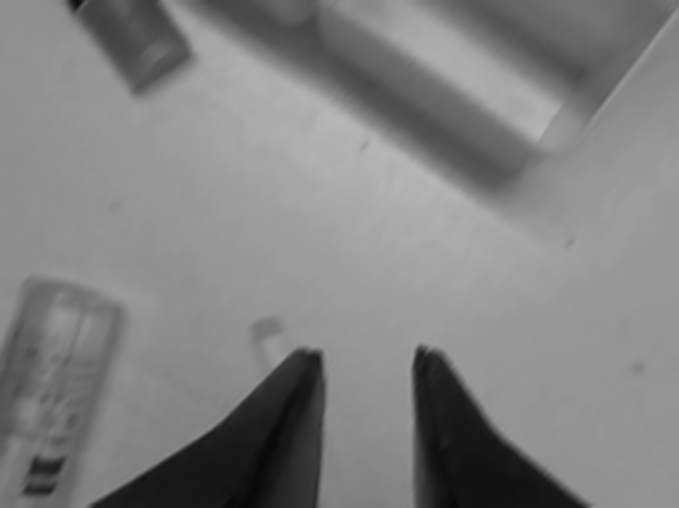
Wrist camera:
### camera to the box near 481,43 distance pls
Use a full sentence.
Looking through the camera, the box near 481,43 is about 13.1 inches away.

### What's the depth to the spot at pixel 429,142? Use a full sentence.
The photo places the spot at pixel 429,142 at a depth of 13.2 inches.

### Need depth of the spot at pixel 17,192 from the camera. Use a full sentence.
The depth at the spot at pixel 17,192 is 13.3 inches.

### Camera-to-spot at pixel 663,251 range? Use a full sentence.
Measured from the camera, the spot at pixel 663,251 is 13.0 inches away.

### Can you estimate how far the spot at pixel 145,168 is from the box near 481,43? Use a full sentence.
A straight line from the box near 481,43 to the spot at pixel 145,168 would be 5.1 inches long.

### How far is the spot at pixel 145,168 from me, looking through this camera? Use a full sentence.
Along the camera's viewing axis, the spot at pixel 145,168 is 13.3 inches out.

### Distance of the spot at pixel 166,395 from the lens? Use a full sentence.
From the viewpoint of this photo, the spot at pixel 166,395 is 13.2 inches away.

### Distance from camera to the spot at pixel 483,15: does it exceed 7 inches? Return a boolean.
true

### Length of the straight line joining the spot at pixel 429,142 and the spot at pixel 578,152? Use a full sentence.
The real-world distance between the spot at pixel 429,142 and the spot at pixel 578,152 is approximately 2.1 inches.

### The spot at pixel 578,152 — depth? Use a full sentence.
From where the picture was taken, the spot at pixel 578,152 is about 13.1 inches away.

